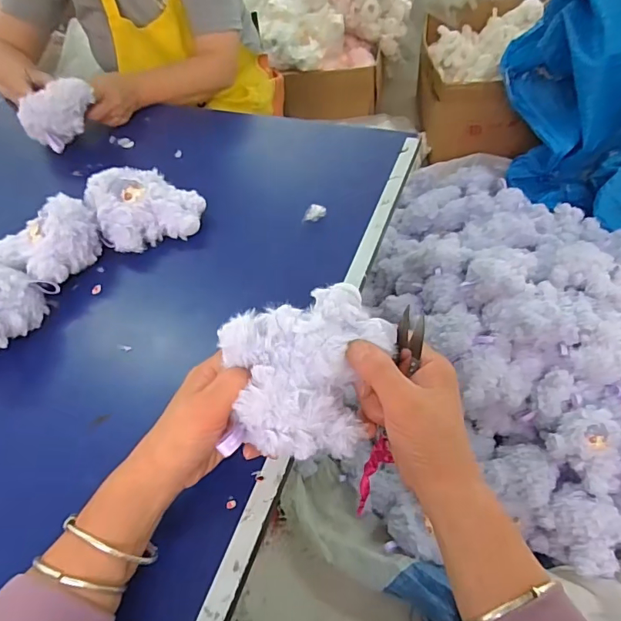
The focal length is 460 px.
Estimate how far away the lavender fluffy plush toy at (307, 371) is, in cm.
34.7
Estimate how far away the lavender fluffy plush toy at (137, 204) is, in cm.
57.4
